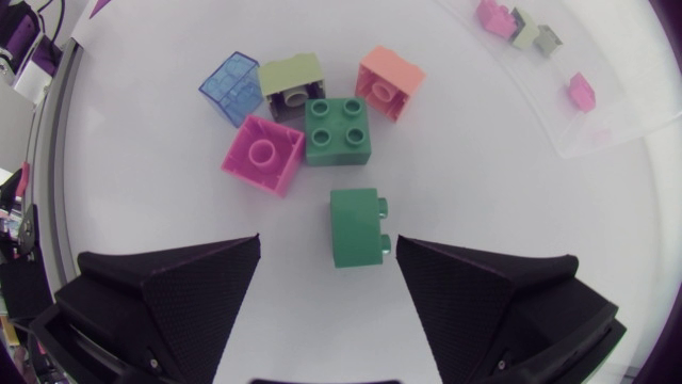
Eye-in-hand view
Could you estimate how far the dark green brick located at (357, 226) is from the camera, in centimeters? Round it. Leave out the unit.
10
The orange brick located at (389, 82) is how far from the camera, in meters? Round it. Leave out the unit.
0.11
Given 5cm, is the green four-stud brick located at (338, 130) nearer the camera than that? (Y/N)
N
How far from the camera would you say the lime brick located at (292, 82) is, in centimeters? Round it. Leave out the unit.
11
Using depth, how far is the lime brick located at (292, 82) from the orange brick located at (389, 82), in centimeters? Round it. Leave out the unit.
5
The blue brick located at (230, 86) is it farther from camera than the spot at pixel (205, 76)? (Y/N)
N
